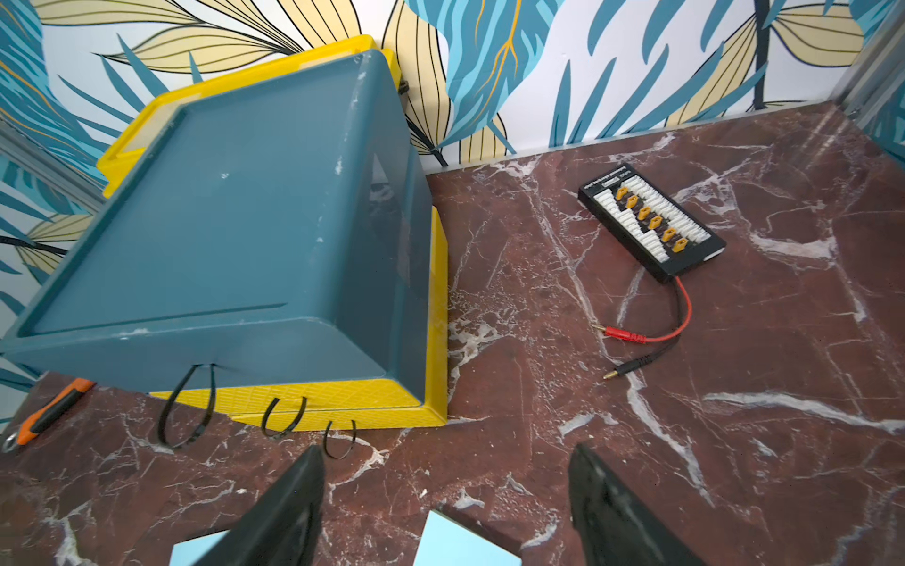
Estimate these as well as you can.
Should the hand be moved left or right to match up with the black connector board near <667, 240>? right
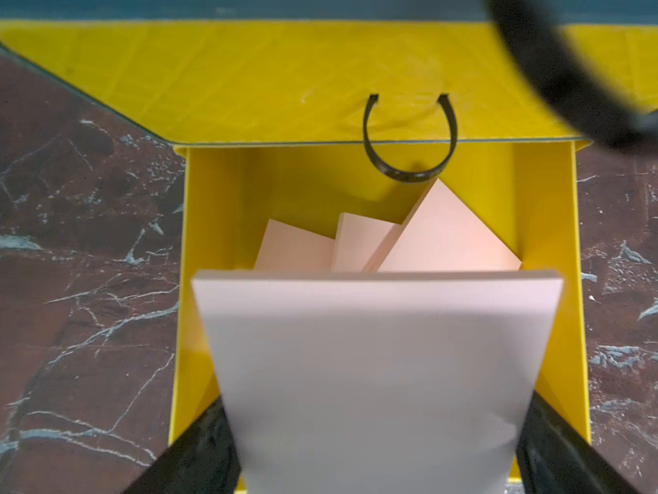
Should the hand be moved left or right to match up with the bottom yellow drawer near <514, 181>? right
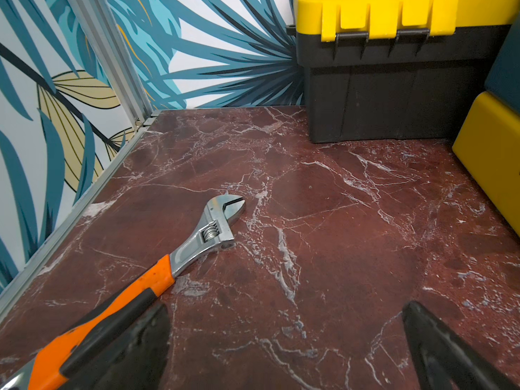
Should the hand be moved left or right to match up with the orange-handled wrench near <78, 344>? left
